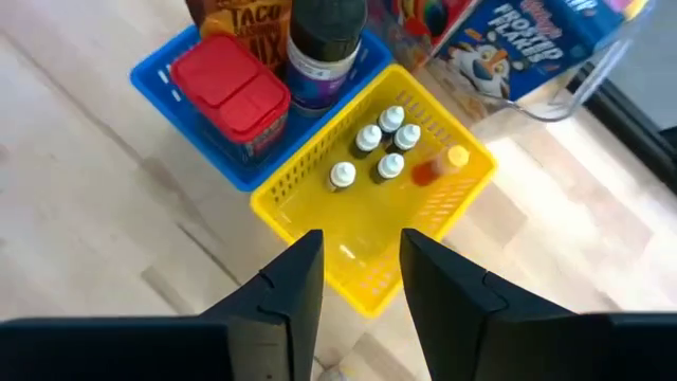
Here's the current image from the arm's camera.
axial distance tip to the yellow tray at (363, 215) = 17 cm
the blue tray at (151, 79) gripper-relative location = left 14 cm, up 4 cm, forward 15 cm
the red can at (236, 91) lateral displacement from the jaws = left 7 cm
forward distance from the jaw tips along the gripper's pointing direction to the red can at (236, 91) = 12 cm
